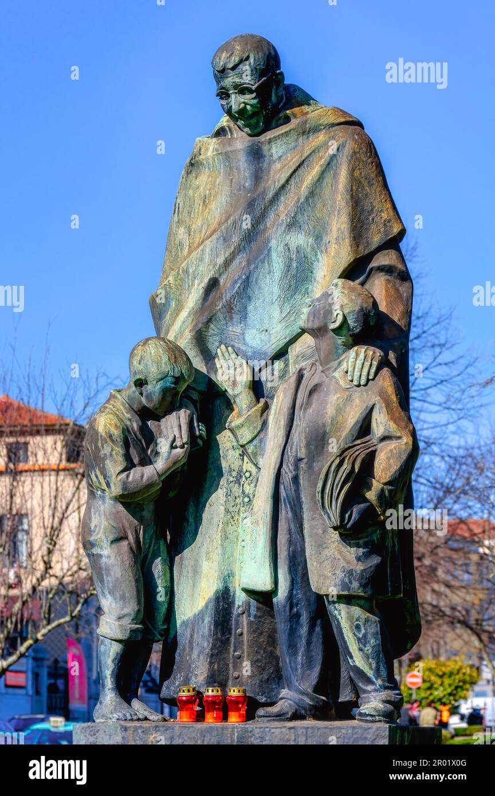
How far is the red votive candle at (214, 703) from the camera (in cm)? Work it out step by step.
Opposite edges: (213, 687), (213, 723)
True size: about 16.5 cm
Apparent size = 723 - 687 = 36 px
Focal length: about 1310 px
Distance = focal length * true size / apparent size = 1310 * 16.5 / 36 = 600.4 cm
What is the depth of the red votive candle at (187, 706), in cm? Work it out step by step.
Opposite edges: (187, 686), (187, 722)
True size: about 17.0 cm
Apparent size = 722 - 686 = 36 px
Distance = focal length * true size / apparent size = 1310 * 17.0 / 36 = 618.6 cm
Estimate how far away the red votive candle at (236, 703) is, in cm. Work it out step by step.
Opposite edges: (236, 687), (236, 723)
True size: about 16.4 cm
Apparent size = 723 - 687 = 36 px
Distance = focal length * true size / apparent size = 1310 * 16.4 / 36 = 596.8 cm
